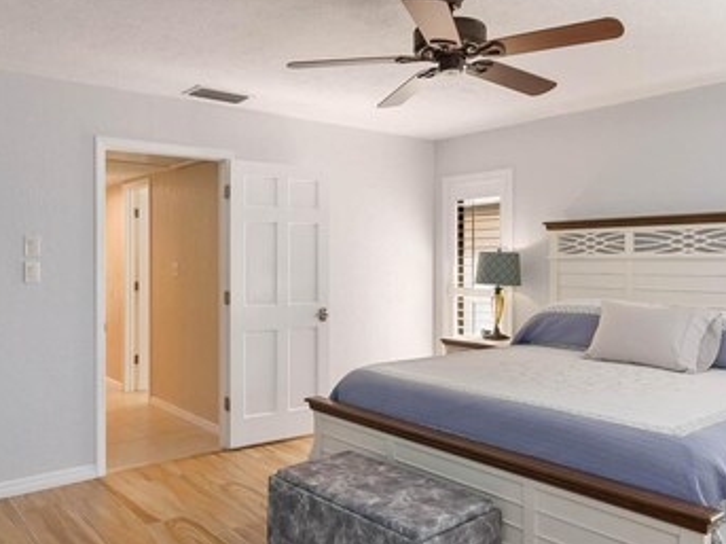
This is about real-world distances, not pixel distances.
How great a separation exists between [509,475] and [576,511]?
11.4 inches

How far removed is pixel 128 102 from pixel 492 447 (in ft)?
10.3

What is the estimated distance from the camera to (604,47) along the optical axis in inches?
134

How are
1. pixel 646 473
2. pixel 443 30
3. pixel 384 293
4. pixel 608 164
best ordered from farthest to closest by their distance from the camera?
pixel 384 293
pixel 608 164
pixel 443 30
pixel 646 473

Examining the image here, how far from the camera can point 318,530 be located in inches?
96.1

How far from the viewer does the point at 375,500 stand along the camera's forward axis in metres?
2.34

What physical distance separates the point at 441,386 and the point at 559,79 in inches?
85.2

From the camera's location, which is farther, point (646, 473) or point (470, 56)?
point (470, 56)

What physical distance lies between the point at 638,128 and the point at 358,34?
227 centimetres

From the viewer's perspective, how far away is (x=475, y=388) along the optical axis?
2.85m

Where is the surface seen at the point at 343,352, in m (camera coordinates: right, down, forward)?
(-0.16, 0.67, 5.30)

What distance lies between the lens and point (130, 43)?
3.31 meters

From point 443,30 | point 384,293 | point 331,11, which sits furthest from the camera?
point 384,293

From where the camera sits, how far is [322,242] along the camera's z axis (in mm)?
5098

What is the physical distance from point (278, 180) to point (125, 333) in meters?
3.10

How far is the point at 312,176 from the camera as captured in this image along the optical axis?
5.04 metres

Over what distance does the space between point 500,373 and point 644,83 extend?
217cm

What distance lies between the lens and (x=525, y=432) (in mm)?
2402

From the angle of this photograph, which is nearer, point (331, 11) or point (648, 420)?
point (648, 420)

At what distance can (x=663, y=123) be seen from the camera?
4.31m

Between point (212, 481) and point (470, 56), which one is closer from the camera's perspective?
point (470, 56)

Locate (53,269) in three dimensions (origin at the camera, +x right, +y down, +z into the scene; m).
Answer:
(-1.85, -0.01, 3.89)

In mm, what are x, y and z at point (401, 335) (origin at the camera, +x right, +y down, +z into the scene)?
(336, 567, 5694)
